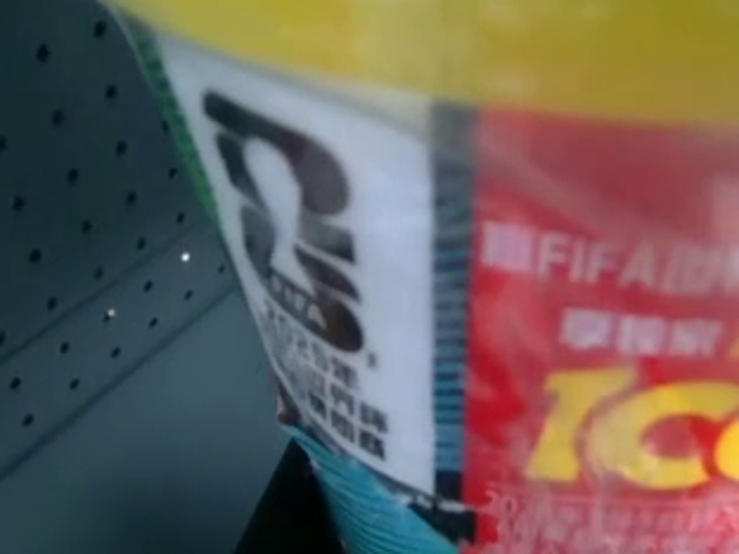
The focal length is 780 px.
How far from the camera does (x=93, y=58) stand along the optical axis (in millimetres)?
304

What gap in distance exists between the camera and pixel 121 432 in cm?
36.4

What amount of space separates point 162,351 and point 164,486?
0.080 m

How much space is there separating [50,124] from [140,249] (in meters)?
0.082

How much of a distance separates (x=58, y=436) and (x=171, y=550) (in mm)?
75

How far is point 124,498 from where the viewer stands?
338mm

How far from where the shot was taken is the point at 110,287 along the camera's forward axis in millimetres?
355

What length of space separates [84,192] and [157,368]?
107 mm

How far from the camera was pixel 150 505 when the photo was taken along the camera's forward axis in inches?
13.23

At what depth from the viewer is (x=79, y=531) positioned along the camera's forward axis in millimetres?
324

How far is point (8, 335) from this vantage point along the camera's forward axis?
0.311 m

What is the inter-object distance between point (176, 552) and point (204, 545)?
1.1 centimetres

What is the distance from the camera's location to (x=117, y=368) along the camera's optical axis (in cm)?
37.7

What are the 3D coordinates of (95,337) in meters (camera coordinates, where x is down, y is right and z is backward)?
(0.027, -0.118, -0.358)

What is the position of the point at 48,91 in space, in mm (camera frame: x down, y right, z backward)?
(-63, -109, -291)

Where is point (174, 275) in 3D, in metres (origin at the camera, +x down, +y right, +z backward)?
(0.000, -0.093, -0.393)

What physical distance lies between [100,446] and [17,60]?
165 mm

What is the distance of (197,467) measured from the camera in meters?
0.354
